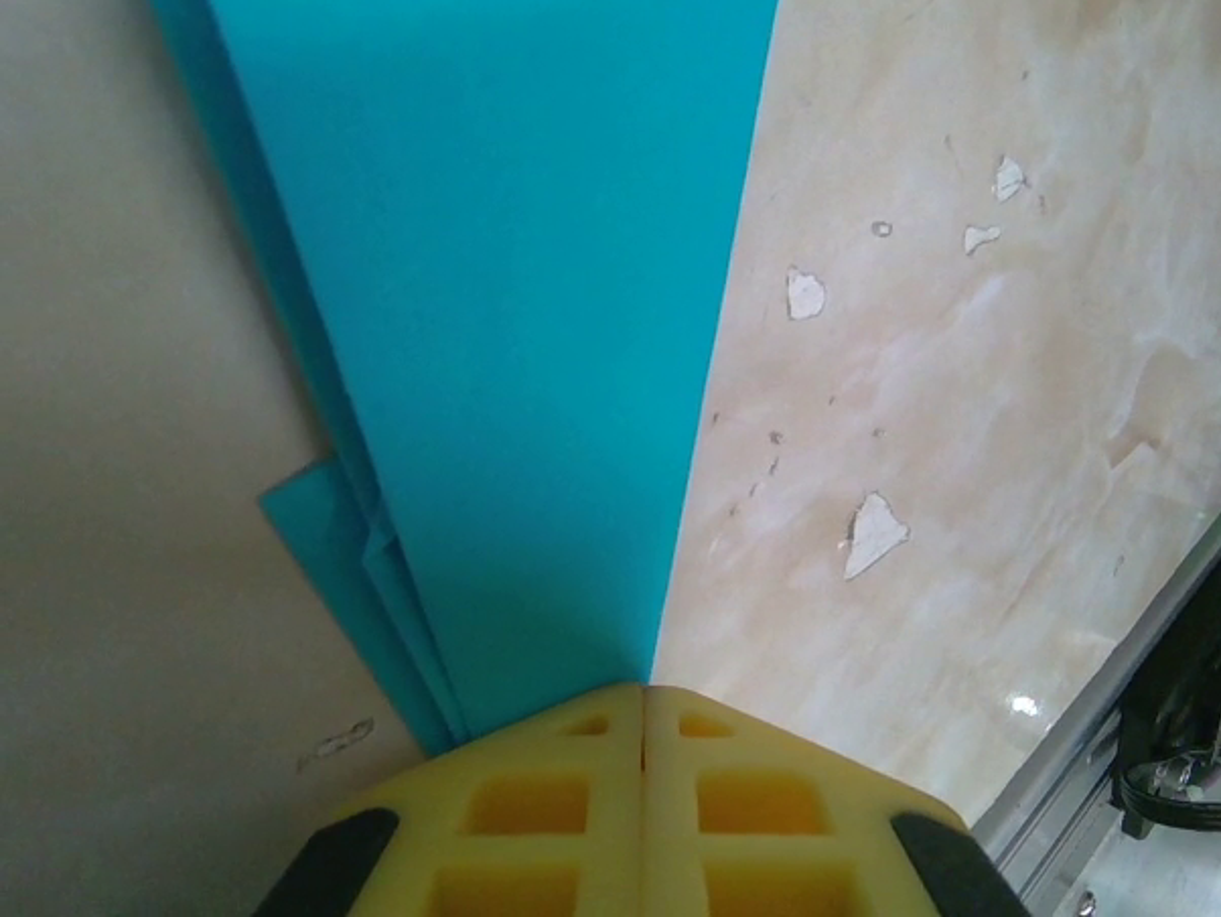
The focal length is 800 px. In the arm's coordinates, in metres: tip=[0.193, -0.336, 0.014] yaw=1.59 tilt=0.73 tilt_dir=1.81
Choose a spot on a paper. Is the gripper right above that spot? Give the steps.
Paper: pixel (508, 309)
Where the gripper would land: (631, 719)
Error right in the picture ~ -0.017 m
Error up in the picture ~ 0.051 m
Picture right, in the arm's axes = (cos(yaw), sin(yaw)) = (cos(1.59), sin(1.59)) = (-0.019, 1.000)
Picture up, in the arm's axes = (-sin(yaw), cos(yaw)) = (-1.000, -0.019)
Move = error right * picture right + error up * picture up = -0.017 * (-0.019, 1.000) + 0.051 * (-1.000, -0.019) = (-0.051, -0.018) m
New position = tip + move = (0.193, -0.336) + (-0.051, -0.018) = (0.142, -0.354) m
Distance to move = sqrt((-0.051)**2 + (-0.018)**2) = 0.054 m
Lined up (within 0.02 m)? 0.054 >= 0.02, so no
